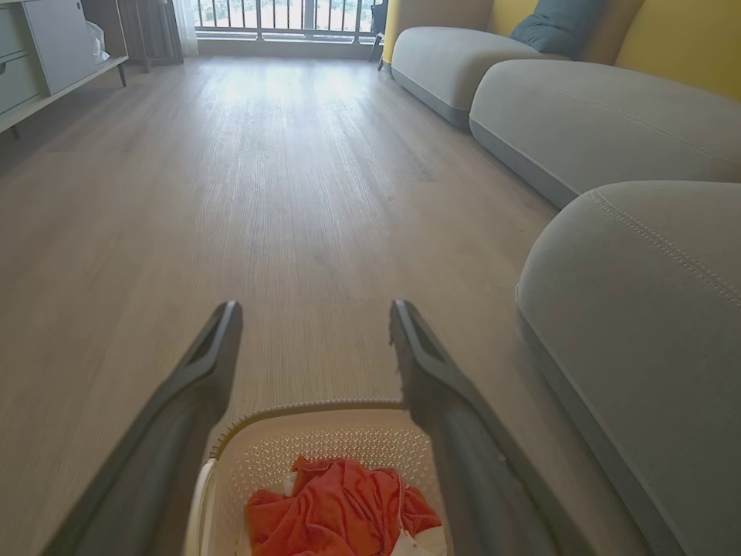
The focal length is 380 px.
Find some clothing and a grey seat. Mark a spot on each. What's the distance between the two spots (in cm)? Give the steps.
Clothing: pixel (338, 518), depth ≈ 41.1 cm
Grey seat: pixel (671, 284), depth ≈ 40.7 cm
Gap in the image plane ≈ 45.0 cm
Depth gap = 41.1 - 40.7 = 0.4 cm
Distance = √(gap in the image plane² + depth gap²) = √(45.0² + 0.4²) = 45.0 cm
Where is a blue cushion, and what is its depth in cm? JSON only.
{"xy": [557, 28], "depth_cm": 162.7}
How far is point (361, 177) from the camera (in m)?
1.348
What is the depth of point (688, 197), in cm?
47.7
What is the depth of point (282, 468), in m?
0.490
